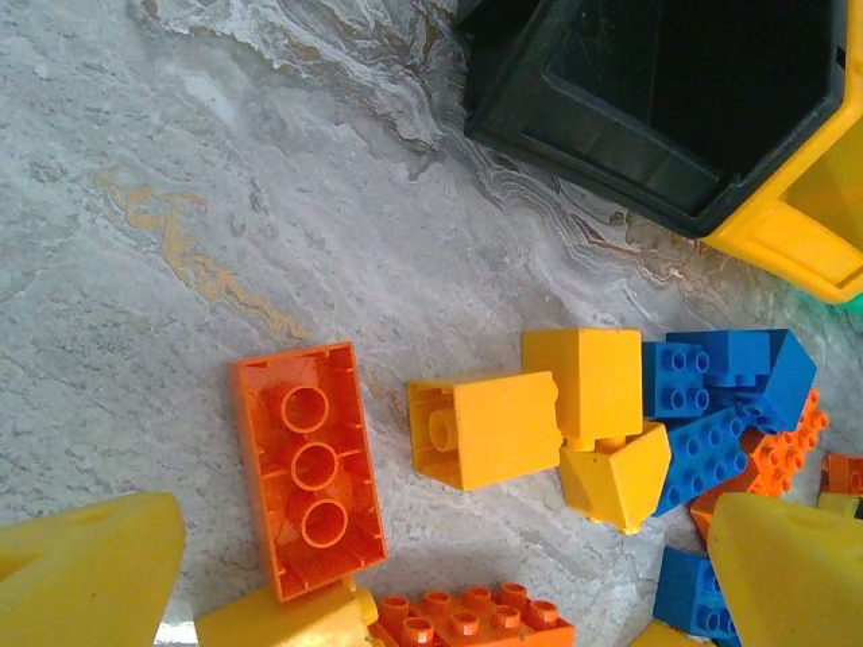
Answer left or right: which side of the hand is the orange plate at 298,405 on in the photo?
left
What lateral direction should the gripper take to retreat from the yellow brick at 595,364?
left
